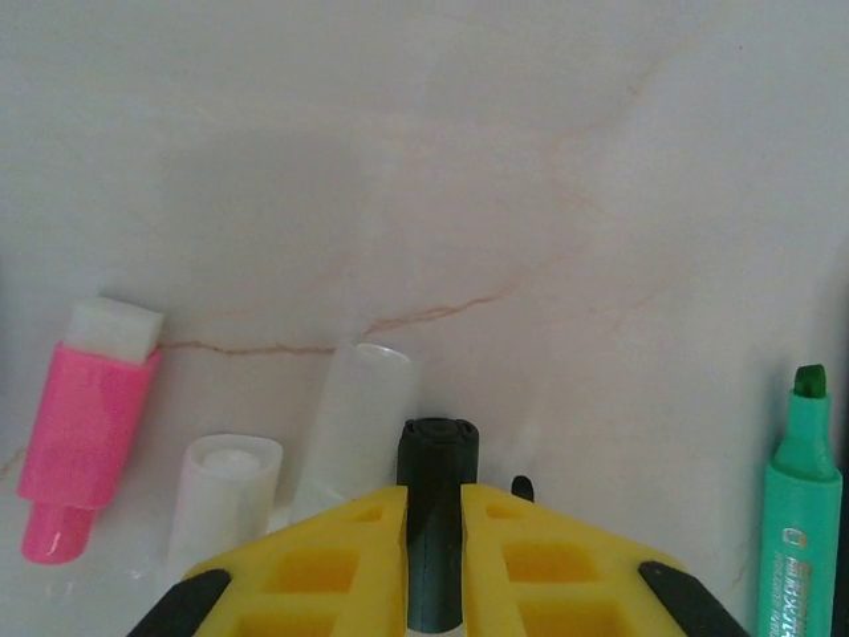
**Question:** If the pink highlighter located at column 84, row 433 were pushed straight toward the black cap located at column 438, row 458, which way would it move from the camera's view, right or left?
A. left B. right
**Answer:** B

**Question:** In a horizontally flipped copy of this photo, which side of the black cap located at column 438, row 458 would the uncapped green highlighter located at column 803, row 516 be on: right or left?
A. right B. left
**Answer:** B

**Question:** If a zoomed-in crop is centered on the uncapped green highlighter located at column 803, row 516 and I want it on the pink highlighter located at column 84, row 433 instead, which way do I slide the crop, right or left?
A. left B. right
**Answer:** A

